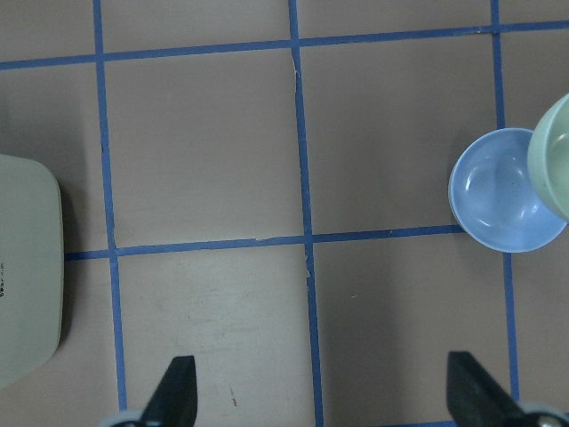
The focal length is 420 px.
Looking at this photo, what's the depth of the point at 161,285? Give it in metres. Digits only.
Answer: 0.513
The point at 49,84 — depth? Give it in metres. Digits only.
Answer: 0.495
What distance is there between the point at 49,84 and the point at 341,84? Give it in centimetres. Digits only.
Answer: 34.9
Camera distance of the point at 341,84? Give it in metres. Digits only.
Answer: 0.493
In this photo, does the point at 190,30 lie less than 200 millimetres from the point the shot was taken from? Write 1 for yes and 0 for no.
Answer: 0
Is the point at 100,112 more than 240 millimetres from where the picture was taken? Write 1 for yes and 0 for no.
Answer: 1
